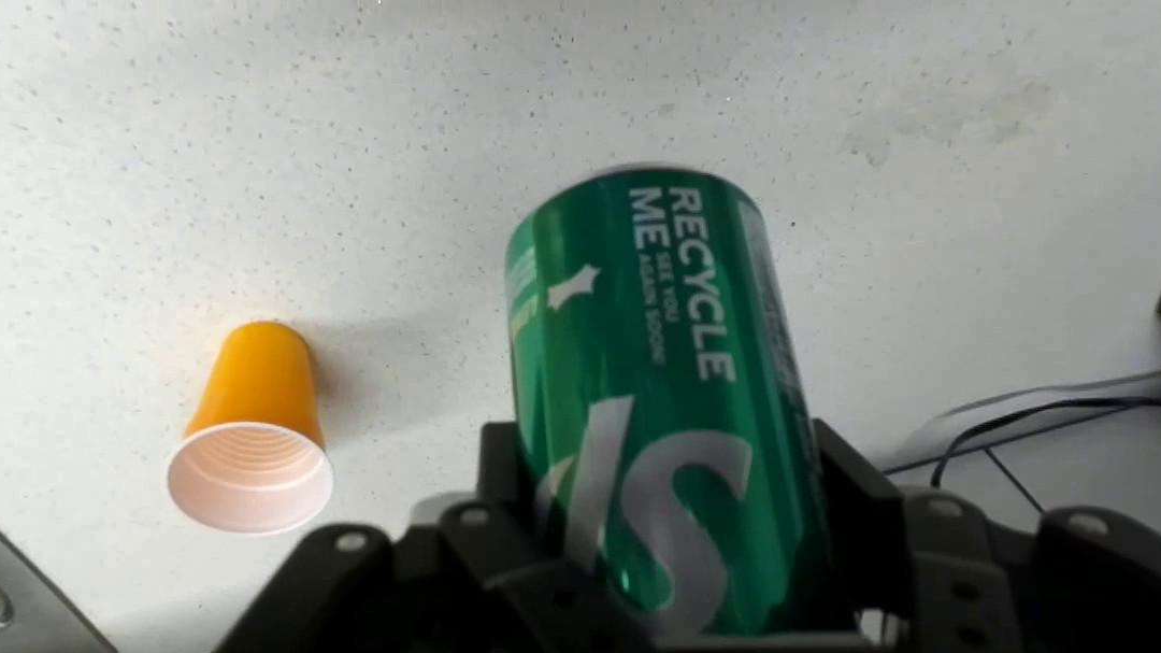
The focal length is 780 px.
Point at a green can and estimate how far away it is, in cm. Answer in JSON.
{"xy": [665, 323], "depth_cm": 13.6}
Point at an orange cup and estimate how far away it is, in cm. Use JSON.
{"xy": [258, 371], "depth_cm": 46.2}
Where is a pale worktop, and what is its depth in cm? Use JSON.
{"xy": [416, 215], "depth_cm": 48.4}
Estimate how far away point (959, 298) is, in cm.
59.8
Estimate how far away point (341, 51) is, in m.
0.417
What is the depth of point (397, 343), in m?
0.542
